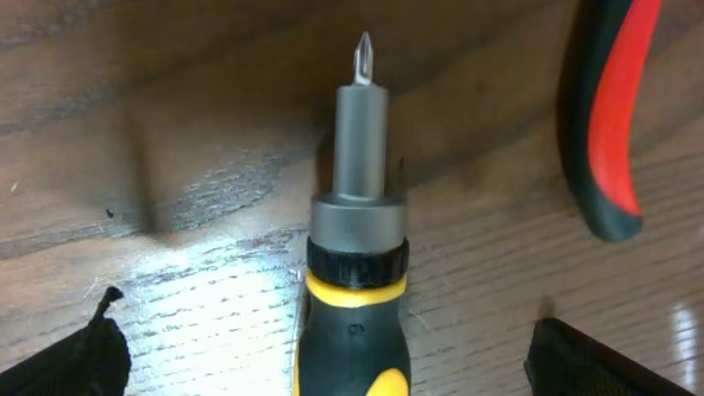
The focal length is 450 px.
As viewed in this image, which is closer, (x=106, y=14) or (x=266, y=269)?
(x=106, y=14)

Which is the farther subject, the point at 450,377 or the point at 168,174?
the point at 450,377

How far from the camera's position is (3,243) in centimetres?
11.2

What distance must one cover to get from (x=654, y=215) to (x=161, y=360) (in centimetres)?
14.7

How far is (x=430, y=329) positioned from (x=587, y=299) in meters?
0.048

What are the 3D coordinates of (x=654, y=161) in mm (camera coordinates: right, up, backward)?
(82, 10, -128)

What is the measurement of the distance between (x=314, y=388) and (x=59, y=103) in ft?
0.300

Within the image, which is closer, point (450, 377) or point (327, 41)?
point (327, 41)

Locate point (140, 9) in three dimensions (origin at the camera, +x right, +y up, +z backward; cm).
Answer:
(-4.9, 4.3, -10.0)

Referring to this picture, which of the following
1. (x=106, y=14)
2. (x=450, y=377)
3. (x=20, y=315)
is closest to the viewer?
(x=106, y=14)

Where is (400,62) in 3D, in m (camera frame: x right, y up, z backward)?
(0.012, 0.033, -0.111)

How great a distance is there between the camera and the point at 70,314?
0.121 m

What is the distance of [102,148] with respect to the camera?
108 mm

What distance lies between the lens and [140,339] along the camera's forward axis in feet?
0.413

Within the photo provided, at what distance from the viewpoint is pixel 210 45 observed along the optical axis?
10.4 centimetres

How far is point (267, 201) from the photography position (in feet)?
0.386

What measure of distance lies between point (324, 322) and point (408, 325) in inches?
1.53

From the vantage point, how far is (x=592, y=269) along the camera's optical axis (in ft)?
0.448

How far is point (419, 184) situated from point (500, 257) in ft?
0.109

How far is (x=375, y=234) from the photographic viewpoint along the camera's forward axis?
0.337 feet

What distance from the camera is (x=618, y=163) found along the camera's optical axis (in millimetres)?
113

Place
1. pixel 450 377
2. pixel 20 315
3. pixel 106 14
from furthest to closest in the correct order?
pixel 450 377, pixel 20 315, pixel 106 14

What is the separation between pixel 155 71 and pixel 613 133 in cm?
11.0
